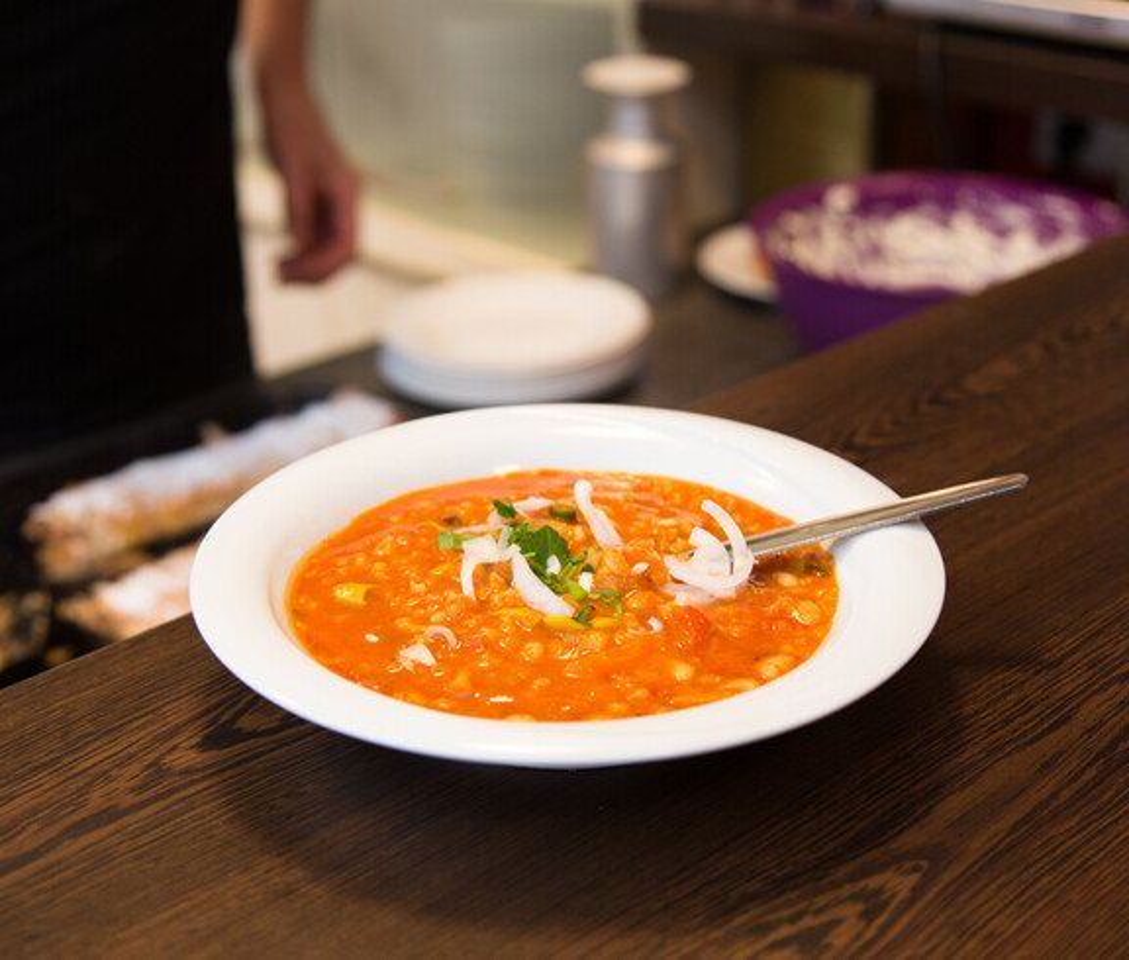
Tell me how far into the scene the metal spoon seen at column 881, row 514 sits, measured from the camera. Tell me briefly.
0.70 m, roughly.
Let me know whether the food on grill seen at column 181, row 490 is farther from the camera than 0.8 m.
Yes.
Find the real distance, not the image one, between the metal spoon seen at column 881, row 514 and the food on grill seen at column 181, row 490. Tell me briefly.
roughly 0.54 m
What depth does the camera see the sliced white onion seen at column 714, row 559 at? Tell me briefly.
Approximately 0.69 m.
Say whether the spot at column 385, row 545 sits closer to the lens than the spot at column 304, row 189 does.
Yes.
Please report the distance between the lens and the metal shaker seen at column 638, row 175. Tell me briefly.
The camera is 1.52 m from the metal shaker seen at column 638, row 175.
